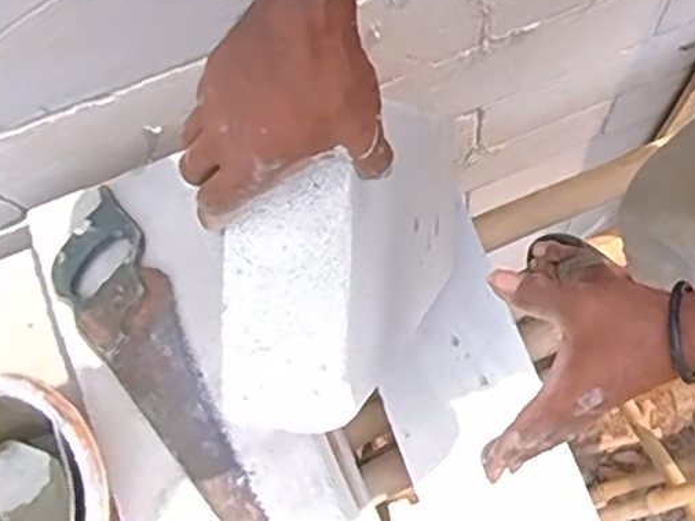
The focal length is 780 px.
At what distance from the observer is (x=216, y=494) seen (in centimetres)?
80.8

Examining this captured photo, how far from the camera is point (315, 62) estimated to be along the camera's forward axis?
368 mm

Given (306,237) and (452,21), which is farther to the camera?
(452,21)

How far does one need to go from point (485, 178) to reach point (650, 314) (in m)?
1.204

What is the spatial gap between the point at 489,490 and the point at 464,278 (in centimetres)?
27.8

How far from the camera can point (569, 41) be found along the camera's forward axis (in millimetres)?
1100

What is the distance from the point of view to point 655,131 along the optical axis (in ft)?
5.333

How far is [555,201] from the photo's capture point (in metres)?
1.138

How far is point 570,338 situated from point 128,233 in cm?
57.7

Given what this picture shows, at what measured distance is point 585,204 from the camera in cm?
113.7

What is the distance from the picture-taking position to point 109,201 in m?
0.889

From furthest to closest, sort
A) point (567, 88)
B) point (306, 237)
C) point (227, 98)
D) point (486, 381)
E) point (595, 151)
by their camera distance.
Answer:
point (595, 151), point (567, 88), point (486, 381), point (306, 237), point (227, 98)

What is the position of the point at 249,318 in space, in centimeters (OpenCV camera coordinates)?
(-5.3, 3.3, 46.0)

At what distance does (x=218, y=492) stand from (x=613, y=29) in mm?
837

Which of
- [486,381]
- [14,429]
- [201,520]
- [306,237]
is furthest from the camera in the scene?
[486,381]

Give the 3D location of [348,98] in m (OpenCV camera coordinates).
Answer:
(0.002, -0.080, 0.384)

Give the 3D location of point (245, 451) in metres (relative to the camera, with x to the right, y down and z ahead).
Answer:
(-0.098, 0.192, 0.817)

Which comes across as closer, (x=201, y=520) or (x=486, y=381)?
(x=201, y=520)

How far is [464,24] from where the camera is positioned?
94.7 cm

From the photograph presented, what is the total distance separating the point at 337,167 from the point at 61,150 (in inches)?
22.19

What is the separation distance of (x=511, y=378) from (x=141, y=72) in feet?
1.872

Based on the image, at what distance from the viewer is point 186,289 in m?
0.864

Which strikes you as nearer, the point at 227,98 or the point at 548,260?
the point at 227,98
